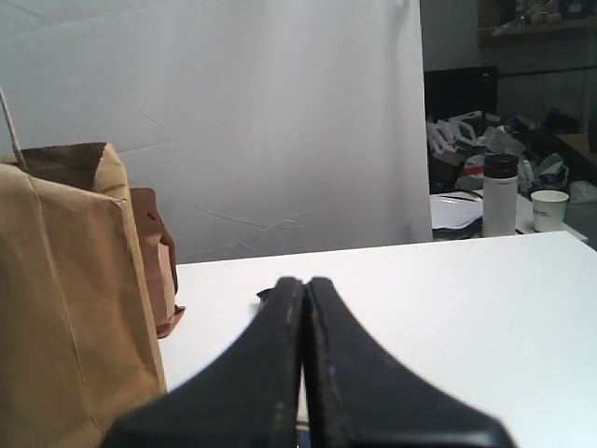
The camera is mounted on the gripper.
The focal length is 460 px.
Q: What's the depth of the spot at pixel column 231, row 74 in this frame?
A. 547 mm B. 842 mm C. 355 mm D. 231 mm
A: B.
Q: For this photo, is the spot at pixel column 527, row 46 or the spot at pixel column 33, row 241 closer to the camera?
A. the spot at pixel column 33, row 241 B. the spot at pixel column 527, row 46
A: A.
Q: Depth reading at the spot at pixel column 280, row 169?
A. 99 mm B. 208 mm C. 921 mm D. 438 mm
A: C.
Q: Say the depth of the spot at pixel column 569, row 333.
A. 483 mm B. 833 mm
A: A.
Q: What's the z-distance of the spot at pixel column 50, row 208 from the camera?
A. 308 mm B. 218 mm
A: B.
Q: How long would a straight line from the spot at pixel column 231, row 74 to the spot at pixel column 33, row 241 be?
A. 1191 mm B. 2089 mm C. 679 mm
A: C.
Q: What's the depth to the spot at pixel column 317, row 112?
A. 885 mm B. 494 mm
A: A.
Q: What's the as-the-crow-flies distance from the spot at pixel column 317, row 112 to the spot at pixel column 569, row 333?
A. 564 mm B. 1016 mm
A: A.
